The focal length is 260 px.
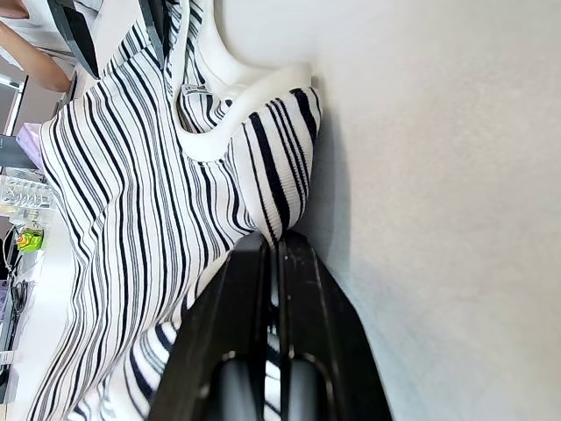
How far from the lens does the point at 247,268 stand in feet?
0.229

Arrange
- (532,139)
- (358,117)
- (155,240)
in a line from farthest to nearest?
1. (155,240)
2. (358,117)
3. (532,139)

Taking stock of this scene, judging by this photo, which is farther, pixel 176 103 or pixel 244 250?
pixel 176 103

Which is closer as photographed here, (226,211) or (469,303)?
(469,303)

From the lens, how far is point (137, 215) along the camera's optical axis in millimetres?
186

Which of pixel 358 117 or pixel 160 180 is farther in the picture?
pixel 160 180

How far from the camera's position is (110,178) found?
223mm

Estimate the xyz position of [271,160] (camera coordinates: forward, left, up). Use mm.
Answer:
(82, 4, 20)

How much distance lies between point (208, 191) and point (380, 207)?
86 mm

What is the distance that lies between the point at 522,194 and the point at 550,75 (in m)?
0.030

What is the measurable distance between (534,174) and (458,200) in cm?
1.7

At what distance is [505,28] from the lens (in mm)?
69

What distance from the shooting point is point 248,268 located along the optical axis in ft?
0.229

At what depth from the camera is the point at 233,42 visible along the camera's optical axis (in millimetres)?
147

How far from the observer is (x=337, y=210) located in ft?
0.293

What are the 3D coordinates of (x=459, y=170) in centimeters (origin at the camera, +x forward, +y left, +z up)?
(6.9, -4.6, 1.4)

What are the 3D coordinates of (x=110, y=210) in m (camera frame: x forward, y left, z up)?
(0.216, 0.140, 0.013)

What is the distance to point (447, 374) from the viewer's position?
6.7 cm

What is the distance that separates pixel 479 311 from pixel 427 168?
3.9cm

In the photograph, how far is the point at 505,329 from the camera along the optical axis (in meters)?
0.062

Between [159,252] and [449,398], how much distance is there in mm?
150

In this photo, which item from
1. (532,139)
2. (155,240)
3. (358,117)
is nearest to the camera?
(532,139)

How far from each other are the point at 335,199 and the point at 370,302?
35 mm
